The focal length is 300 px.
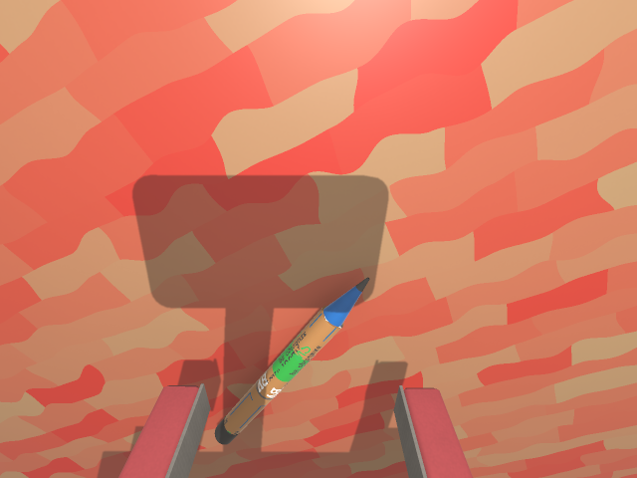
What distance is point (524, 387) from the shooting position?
146 mm

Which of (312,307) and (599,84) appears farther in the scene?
(312,307)

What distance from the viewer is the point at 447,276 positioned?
11.4cm

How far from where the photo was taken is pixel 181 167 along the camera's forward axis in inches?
3.66

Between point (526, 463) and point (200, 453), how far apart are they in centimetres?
19.6

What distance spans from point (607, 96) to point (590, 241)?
5.0 centimetres

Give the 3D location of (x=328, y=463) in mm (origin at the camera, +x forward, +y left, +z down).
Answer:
(179, -6, 136)

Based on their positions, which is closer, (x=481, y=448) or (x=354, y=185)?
(x=354, y=185)

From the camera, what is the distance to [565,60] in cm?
8.0

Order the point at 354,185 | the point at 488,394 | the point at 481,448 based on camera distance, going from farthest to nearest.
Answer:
the point at 481,448, the point at 488,394, the point at 354,185

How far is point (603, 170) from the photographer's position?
94mm

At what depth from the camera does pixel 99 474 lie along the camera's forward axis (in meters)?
0.18

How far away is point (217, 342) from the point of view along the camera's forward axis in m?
0.13

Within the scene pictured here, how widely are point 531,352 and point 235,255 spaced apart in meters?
0.14

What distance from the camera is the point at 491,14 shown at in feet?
0.25

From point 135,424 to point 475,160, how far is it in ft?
0.67

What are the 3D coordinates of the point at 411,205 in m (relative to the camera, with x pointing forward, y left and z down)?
(0.100, -0.031, -0.011)
